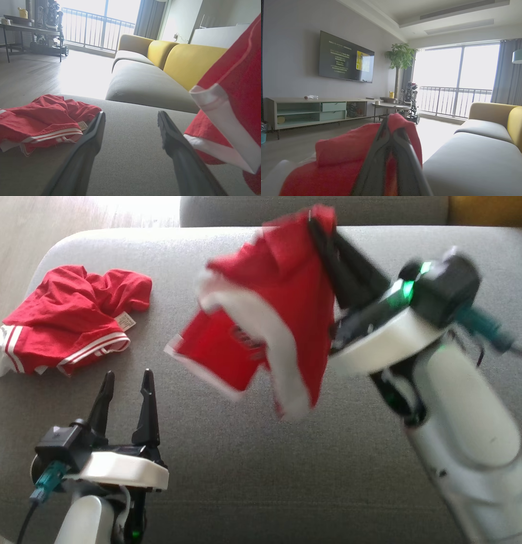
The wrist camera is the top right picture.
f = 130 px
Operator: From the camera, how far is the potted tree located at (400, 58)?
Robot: The depth is 360.7 centimeters.
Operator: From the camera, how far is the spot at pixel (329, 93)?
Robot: The depth is 252.3 centimeters.
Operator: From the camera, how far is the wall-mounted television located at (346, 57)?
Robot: The depth is 265.9 centimeters.
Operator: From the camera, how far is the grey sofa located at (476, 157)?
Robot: The depth is 80.6 centimeters.
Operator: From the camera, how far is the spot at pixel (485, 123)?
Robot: The depth is 199.3 centimeters.
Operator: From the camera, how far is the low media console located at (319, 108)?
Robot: The depth is 200.9 centimeters.
